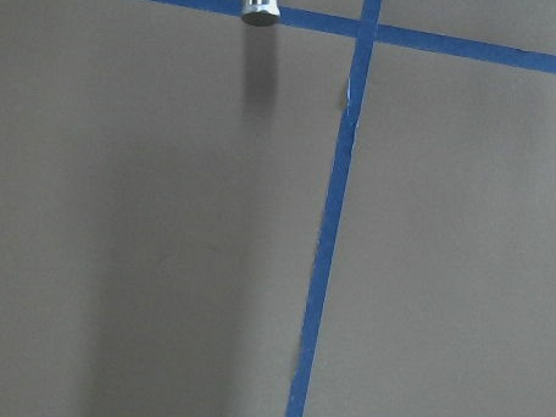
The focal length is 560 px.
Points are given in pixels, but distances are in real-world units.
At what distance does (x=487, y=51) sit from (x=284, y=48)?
0.377ft

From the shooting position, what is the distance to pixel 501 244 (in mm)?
317

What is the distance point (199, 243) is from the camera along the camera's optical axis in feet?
1.09

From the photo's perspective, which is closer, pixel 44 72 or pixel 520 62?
pixel 520 62

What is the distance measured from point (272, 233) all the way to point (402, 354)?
0.10 meters

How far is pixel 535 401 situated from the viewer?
1.053 feet

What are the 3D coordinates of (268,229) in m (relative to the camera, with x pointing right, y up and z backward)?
(-0.005, -0.012, -0.328)

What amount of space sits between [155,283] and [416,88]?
0.19 metres

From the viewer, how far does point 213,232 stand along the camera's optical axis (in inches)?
13.00

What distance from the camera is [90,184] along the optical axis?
1.097ft

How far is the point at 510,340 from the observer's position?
32.0 cm

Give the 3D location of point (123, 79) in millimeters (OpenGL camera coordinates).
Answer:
(-89, 74, -329)

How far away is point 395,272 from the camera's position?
1.060 feet

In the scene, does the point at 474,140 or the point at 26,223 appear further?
the point at 26,223

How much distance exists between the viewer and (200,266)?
1.090 feet

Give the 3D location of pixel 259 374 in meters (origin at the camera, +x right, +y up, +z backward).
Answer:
(-0.011, -0.097, -0.333)

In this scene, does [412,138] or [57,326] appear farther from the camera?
[57,326]

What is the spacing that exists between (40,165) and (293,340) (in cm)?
17.9

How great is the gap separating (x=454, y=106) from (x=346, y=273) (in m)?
0.11

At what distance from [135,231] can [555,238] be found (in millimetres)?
242

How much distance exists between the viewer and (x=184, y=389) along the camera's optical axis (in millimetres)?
337
